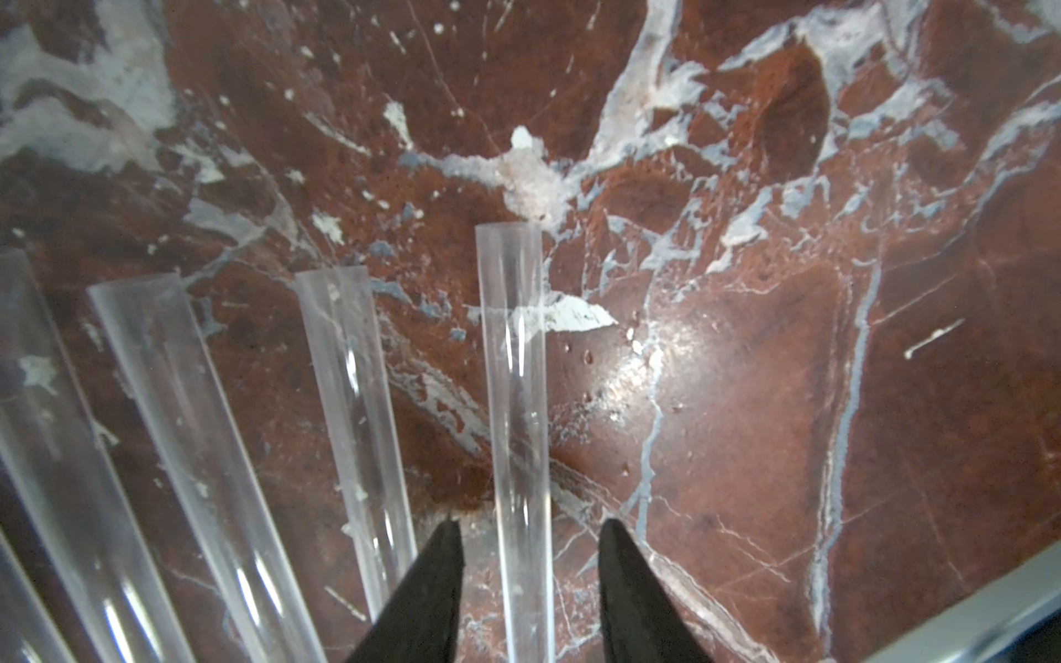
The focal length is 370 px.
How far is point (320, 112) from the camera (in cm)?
8.7
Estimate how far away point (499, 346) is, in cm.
9.9
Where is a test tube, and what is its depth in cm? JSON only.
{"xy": [506, 242], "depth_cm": 9.4}
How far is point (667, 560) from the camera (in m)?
0.114
